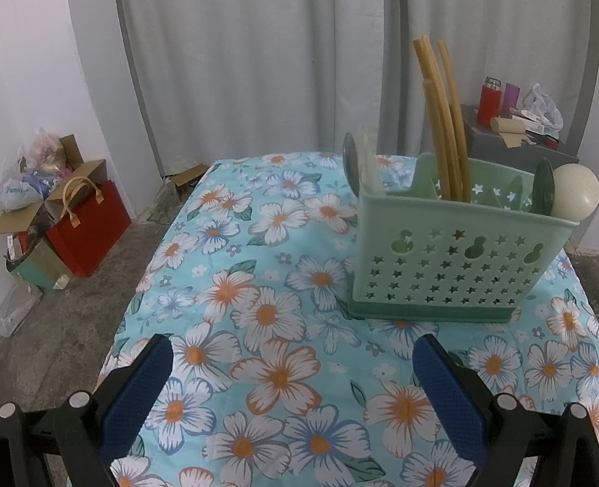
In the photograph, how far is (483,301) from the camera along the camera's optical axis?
0.775 ft

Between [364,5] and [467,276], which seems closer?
[467,276]

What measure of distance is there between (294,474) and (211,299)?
17.7 cm

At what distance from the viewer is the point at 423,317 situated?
25.7cm

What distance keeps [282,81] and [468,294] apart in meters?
1.032

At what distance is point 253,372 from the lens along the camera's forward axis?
0.735ft

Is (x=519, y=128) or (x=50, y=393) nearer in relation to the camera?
(x=50, y=393)

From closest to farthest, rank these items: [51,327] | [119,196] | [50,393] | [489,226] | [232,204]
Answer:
[489,226] < [232,204] < [50,393] < [51,327] < [119,196]

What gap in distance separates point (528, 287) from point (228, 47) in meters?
1.159

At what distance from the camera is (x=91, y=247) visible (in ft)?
3.197

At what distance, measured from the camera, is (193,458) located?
0.572 feet

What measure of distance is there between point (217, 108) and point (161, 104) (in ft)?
0.959

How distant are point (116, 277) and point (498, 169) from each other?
1.163 meters

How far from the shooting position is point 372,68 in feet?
2.790

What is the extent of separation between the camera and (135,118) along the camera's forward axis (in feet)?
3.581

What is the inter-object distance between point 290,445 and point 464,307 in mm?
196

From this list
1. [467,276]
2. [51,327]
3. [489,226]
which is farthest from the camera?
[51,327]

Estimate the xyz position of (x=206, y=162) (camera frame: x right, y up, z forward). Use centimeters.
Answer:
(-43.2, 38.0, 130.7)

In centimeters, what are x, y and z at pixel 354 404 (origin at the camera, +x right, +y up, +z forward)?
(4.3, -12.3, 20.2)

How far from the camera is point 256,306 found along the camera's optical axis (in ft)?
0.853

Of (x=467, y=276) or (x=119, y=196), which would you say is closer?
(x=467, y=276)

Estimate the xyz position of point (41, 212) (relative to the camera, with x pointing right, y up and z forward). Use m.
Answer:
(-0.978, 0.133, 0.810)

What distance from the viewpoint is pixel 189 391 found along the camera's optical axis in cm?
21.3
